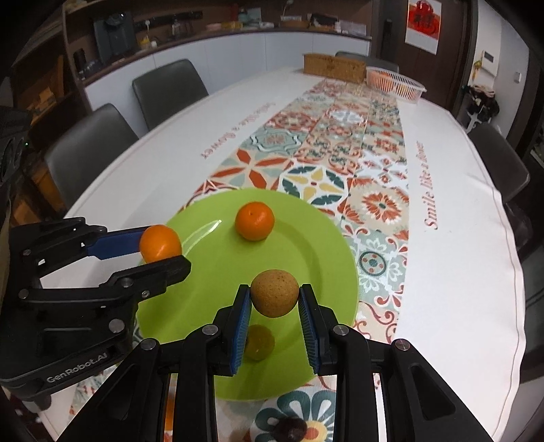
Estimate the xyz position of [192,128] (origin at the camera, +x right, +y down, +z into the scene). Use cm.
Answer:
(-19.1, -24.6, 41.6)

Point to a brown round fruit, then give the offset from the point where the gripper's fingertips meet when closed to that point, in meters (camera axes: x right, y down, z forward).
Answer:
(275, 293), offset (-0.001, -0.005, -0.019)

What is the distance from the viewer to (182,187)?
294 mm

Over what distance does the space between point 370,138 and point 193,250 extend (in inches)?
15.13

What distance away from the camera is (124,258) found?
22.4cm

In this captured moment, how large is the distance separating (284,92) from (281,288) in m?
0.626

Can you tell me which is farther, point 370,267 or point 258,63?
point 258,63

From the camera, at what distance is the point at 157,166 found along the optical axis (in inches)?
13.24

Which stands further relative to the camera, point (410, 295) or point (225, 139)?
point (225, 139)

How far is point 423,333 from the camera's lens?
0.527ft

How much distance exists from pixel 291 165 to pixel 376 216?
0.148 meters

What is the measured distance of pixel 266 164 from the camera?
12.31 inches

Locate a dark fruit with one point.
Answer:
(289, 428)

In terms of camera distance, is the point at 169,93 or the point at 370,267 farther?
the point at 169,93

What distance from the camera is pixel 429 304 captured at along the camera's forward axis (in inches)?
7.00

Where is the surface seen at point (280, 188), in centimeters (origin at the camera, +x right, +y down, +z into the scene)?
(0.7, -6.2, 28.0)

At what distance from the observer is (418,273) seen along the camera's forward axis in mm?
200

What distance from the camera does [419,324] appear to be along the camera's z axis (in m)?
0.167

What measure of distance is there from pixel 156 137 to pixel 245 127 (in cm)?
23.2
